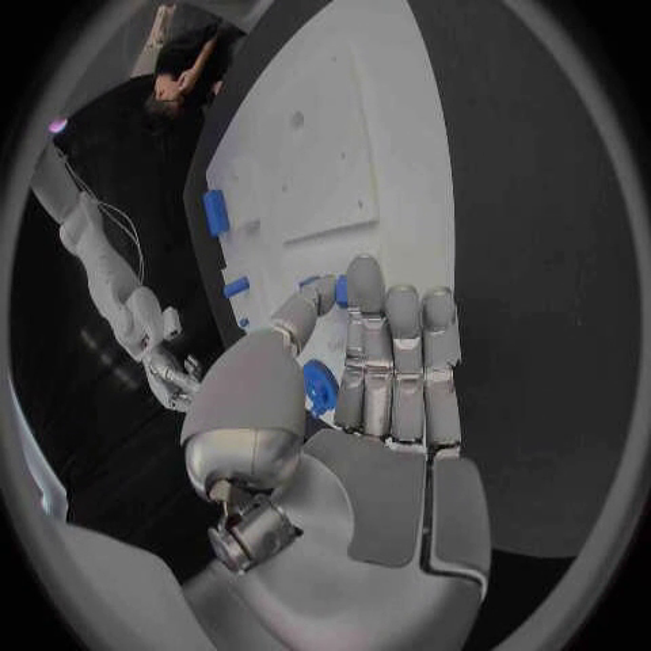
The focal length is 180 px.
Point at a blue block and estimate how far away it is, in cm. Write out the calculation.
Pixel: (213, 202)
Edge pixels: (211, 190), (220, 234)
Size in the image = √((220 − 211)² + (234 − 190)²) = 45 px
True size ≈ 6.2 cm
Distance = focal length × true size / size in the image = 180 × 6.2 / 45 = 24.8 cm
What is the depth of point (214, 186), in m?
0.263
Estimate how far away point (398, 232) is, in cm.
11.6
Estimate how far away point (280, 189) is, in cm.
16.1
